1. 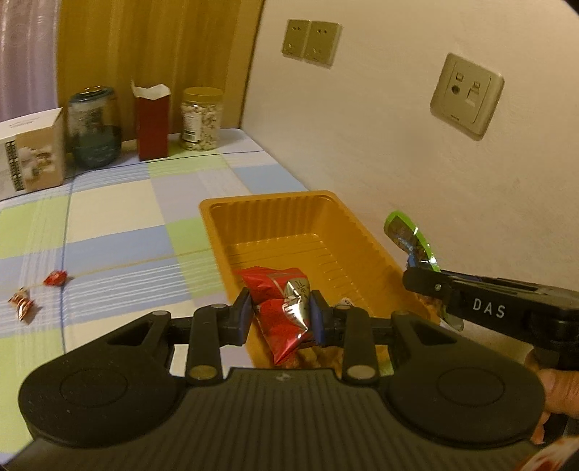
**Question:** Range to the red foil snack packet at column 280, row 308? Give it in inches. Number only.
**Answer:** 5.3

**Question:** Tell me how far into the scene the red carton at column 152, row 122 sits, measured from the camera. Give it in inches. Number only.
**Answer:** 18.6

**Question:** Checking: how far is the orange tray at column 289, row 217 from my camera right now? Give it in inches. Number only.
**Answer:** 16.0

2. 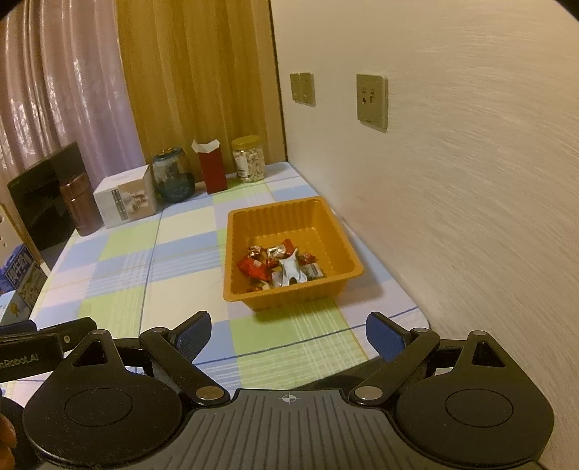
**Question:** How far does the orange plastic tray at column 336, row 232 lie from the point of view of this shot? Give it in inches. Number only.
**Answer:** 18.9

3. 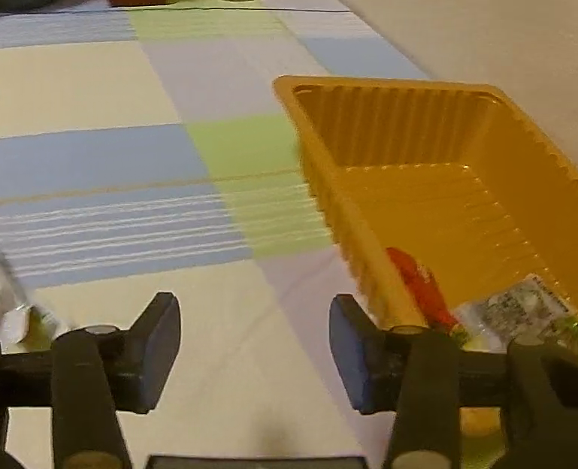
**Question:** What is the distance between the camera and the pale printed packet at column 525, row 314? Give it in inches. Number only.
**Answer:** 12.6

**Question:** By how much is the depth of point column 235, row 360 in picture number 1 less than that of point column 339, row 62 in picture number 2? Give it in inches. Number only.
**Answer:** 6.3

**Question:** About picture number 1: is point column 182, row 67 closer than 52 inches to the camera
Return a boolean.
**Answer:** true

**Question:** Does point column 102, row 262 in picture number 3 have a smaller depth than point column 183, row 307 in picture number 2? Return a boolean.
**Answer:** true

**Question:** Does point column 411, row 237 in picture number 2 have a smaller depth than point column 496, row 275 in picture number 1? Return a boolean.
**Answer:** false

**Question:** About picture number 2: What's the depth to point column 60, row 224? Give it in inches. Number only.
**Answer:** 33.8

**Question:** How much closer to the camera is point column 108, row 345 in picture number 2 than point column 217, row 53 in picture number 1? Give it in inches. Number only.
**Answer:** 19.4

